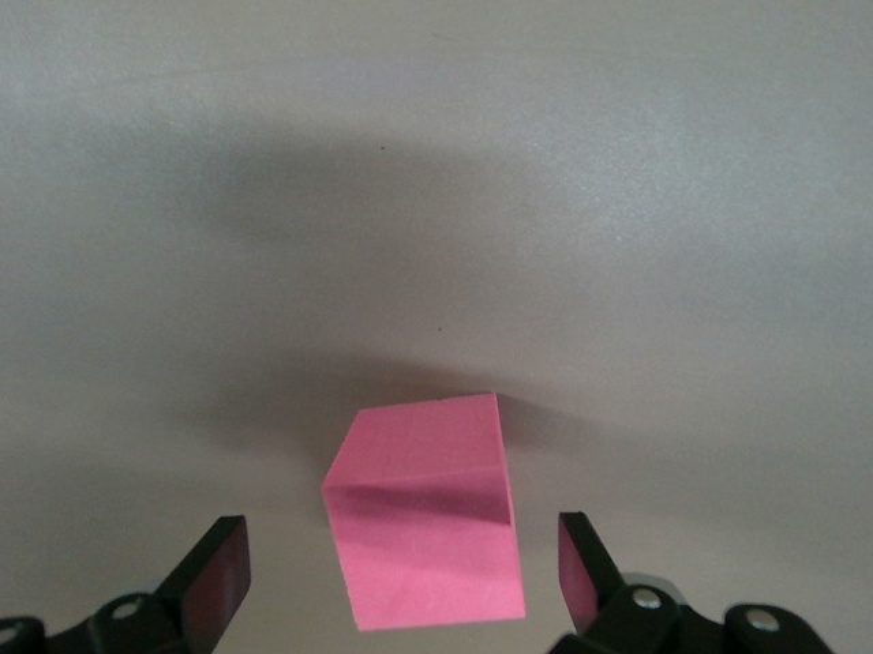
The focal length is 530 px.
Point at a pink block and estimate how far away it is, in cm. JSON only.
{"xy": [416, 483], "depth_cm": 15.8}
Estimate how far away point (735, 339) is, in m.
0.208
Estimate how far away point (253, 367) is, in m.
0.225
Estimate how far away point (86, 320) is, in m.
0.224
